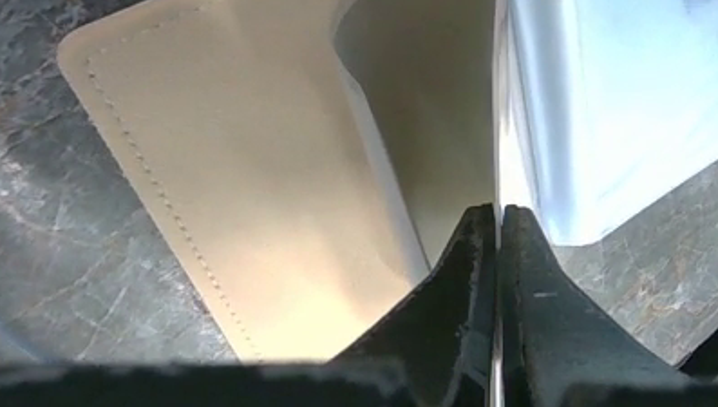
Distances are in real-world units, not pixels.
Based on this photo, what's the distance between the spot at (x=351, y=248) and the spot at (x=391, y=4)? Approximately 56 mm.
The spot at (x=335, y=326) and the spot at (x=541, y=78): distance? I get 73 mm.
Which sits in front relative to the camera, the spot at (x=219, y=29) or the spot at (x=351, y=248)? The spot at (x=219, y=29) is closer to the camera.
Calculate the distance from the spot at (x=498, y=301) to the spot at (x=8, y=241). My estimate is 84 mm.
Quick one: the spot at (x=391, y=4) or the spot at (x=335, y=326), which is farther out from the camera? I'd go with the spot at (x=335, y=326).
